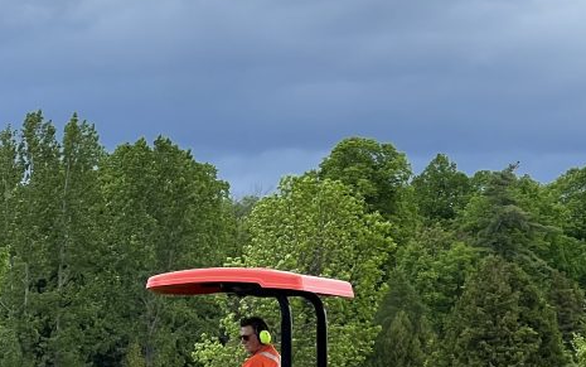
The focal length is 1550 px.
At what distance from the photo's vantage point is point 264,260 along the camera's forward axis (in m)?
61.6

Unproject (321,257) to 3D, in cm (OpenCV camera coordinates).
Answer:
(115, 296, 6155)

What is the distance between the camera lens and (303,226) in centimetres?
6130

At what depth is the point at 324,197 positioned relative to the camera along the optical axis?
6185 cm

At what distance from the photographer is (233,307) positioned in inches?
2501

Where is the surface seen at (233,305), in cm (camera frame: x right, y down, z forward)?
(-244, 505, 6371)

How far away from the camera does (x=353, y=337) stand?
62121mm

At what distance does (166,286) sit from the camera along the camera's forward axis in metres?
16.1

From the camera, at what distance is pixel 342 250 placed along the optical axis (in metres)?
61.7

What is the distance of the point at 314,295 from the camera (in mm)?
16041

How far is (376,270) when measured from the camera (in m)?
62.5
